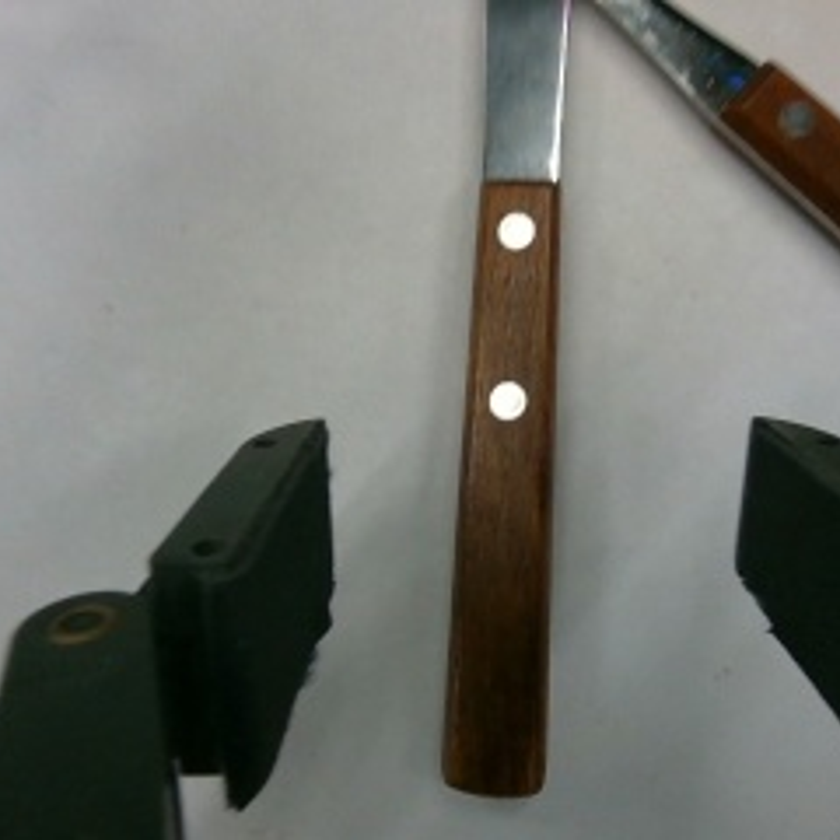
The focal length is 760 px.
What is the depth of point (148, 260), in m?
0.130
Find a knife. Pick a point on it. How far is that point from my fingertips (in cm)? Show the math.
Where the fingertips would meet: pixel (540, 471), depth ~ 11.4 cm
Knife: pixel (505, 509), depth ~ 12.2 cm
Forward = object depth - fingertip depth = 12.2 - 11.4 = 0.8 cm
Right of the fingertips ~ -0.5 cm
Down from the fingertips ~ 0.7 cm
Distance = sqrt(forward**2 + right**2 + down**2) = sqrt(0.8**2 + (-0.5)**2 + 0.7**2) = 1.2 cm
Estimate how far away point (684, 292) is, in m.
0.133
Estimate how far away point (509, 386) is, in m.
0.123
